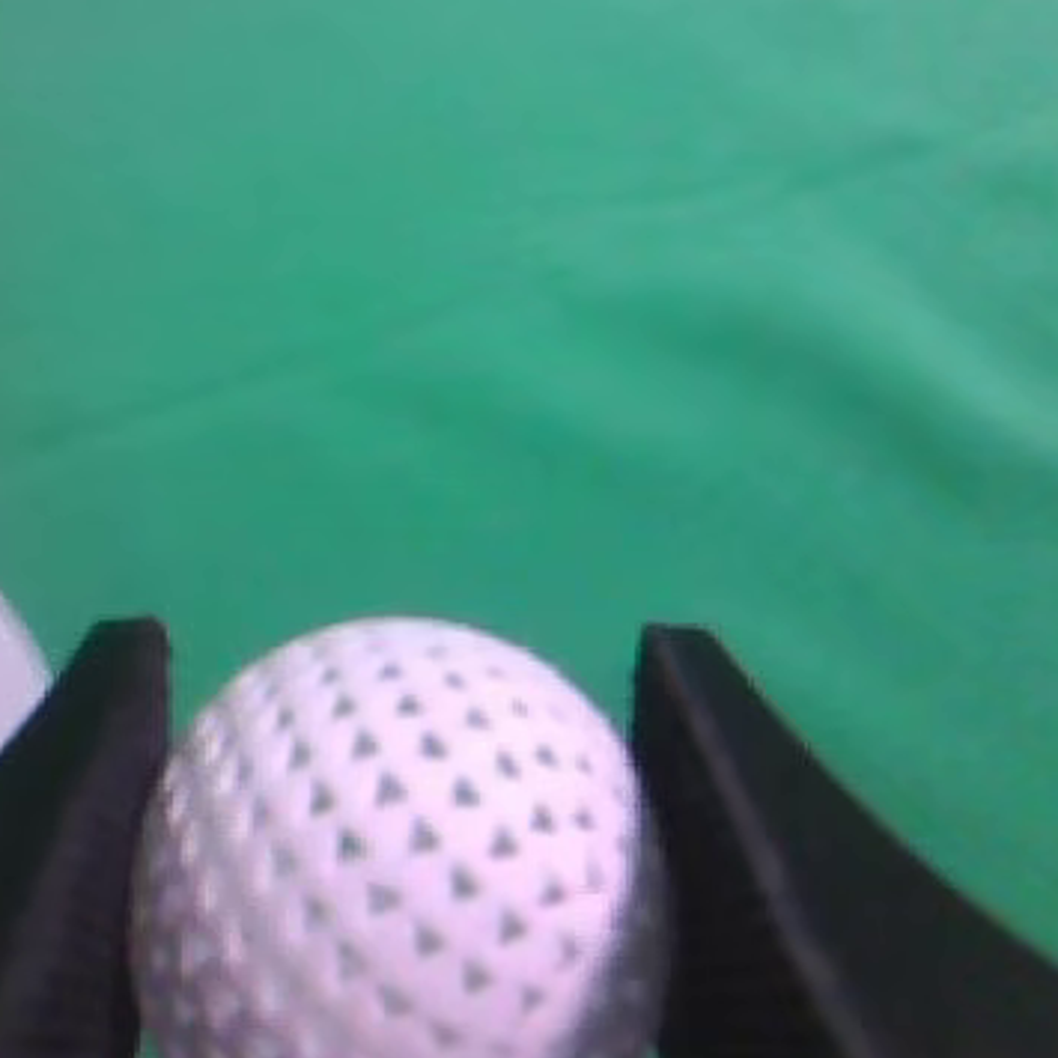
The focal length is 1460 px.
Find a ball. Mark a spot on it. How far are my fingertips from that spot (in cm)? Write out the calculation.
Where the fingertips would meet: at (412, 744), depth: about 12.0 cm
Ball: at (400, 892), depth: about 9.1 cm
Forward = object depth - fingertip depth = 9.1 - 12.0 = -2.9 cm
Right of the fingertips: about -0.1 cm
Down from the fingertips: about 0.1 cm
Total distance = sqrt(forward^2 + right^2 + down^2) = sqrt((-2.9)^2 + (-0.1)^2 + 0.1^2) = 2.9 cm
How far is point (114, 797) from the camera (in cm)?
9.2
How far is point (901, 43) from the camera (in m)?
0.299
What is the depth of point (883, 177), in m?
0.296
